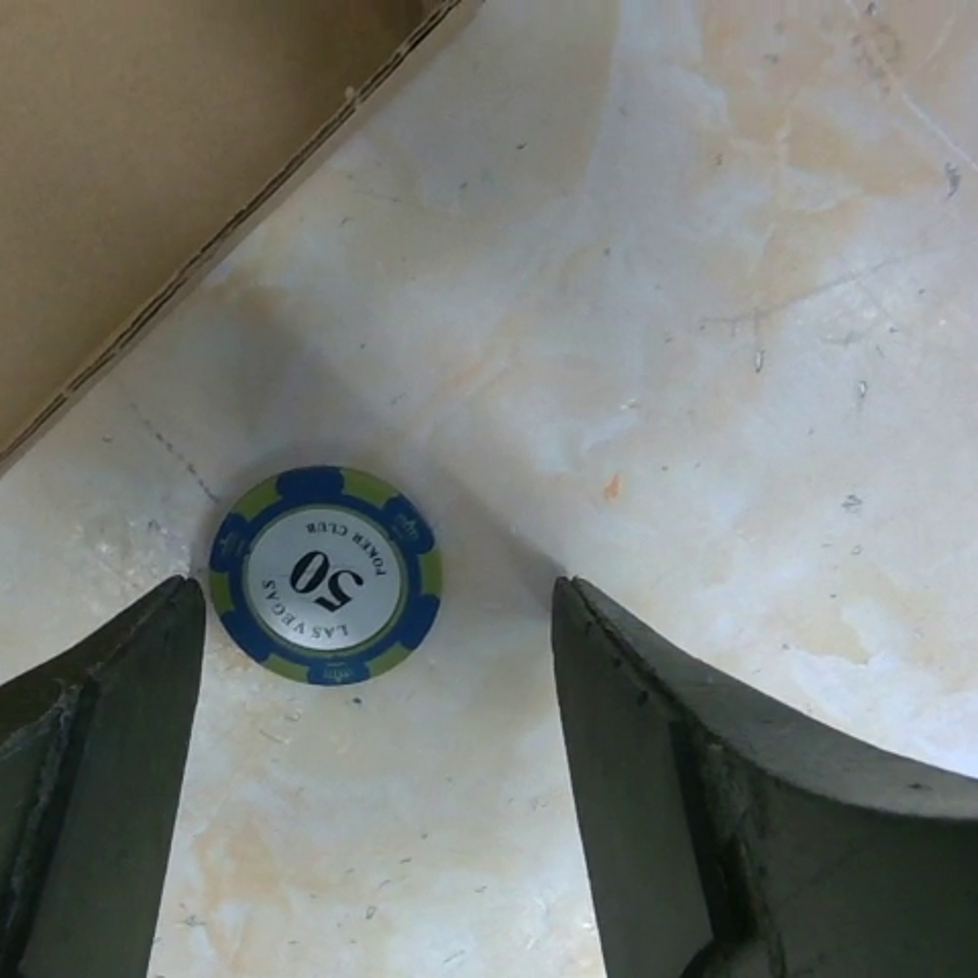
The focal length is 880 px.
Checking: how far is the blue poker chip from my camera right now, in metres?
Approximately 0.151 metres
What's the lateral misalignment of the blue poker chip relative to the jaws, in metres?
0.008 metres to the left
